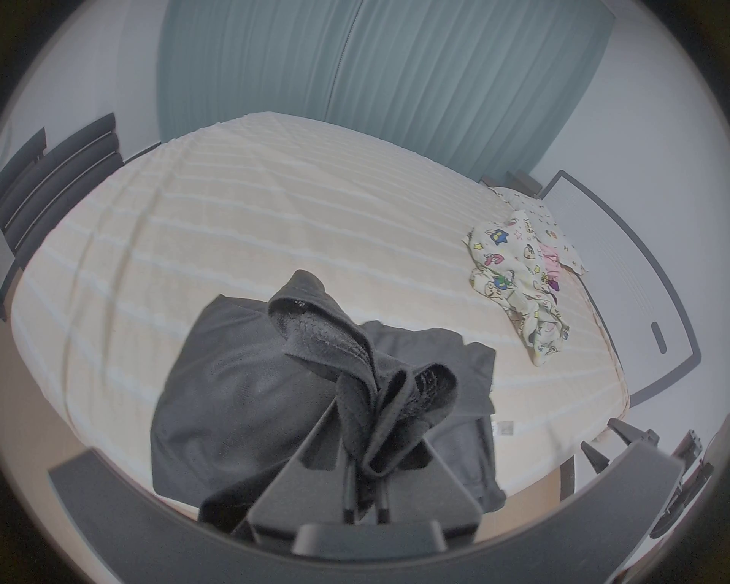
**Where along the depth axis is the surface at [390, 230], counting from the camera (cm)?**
The camera is 37.8 cm from the surface at [390, 230].

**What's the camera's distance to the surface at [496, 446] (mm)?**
I'd estimate 186 mm.

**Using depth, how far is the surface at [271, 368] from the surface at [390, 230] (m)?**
0.319 m

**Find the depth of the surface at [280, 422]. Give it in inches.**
Depth: 5.2 in.

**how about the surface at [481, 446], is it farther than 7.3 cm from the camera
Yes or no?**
yes

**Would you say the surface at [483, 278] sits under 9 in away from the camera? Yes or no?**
no

